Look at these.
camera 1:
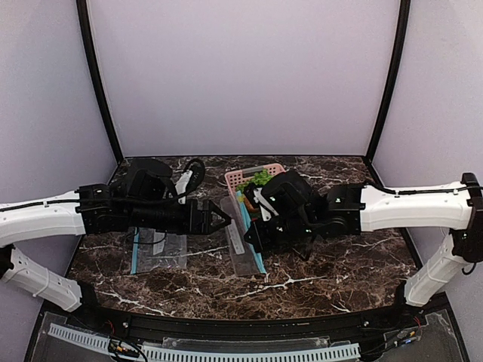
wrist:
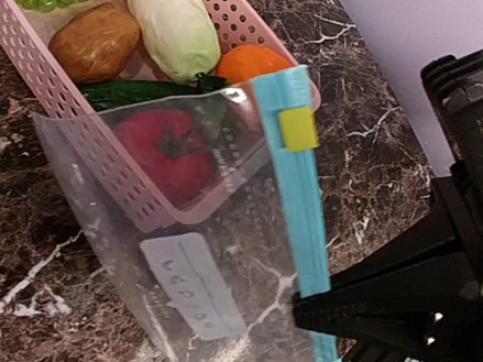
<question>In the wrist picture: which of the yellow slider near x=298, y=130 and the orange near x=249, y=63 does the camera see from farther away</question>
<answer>orange</answer>
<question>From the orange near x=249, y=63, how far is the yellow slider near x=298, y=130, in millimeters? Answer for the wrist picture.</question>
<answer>217</answer>
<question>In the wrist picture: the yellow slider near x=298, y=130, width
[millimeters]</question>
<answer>11</answer>
